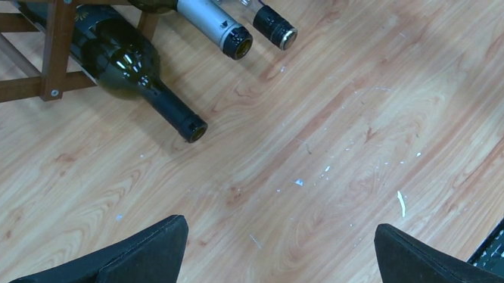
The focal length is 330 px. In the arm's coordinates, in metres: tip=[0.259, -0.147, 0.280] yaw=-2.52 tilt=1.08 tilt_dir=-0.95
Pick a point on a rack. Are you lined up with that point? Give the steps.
Rack: at (47, 83)
Where the gripper would land if lowered vertically: (278, 242)
Offset right in the image ~ -0.241 m
Offset up in the image ~ 0.150 m
Image right, in the arm's axes = (cos(yaw), sin(yaw)) = (cos(-2.52), sin(-2.52)) = (-0.813, -0.582)
Image up, in the arm's axes = (-sin(yaw), cos(yaw)) = (0.582, -0.813)
Move = offset right * image right + offset up * image up = -0.241 * (-0.813, -0.582) + 0.150 * (0.582, -0.813) = (0.283, 0.018) m
Target = tip + move = (0.259, -0.147) + (0.283, 0.018) = (0.542, -0.129) m
Length of the move = sqrt(0.283**2 + 0.018**2) = 0.284 m
Lined up (within 0.02 m)? 0.284 >= 0.02, so no
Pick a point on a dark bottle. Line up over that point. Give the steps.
Dark bottle: at (225, 32)
Where the gripper would land if lowered vertically: (278, 242)
Offset right in the image ~ -0.050 m
Offset up in the image ~ 0.170 m
Image right, in the arm's axes = (cos(yaw), sin(yaw)) = (cos(-2.52), sin(-2.52)) = (-0.813, -0.582)
Image up, in the arm's axes = (-sin(yaw), cos(yaw)) = (0.582, -0.813)
Move = offset right * image right + offset up * image up = -0.050 * (-0.813, -0.582) + 0.170 * (0.582, -0.813) = (0.140, -0.109) m
Target = tip + move = (0.259, -0.147) + (0.140, -0.109) = (0.399, -0.256) m
Length of the move = sqrt(0.140**2 + (-0.109)**2) = 0.177 m
Lined up already (within 0.02 m)? 0.177 >= 0.02, so no
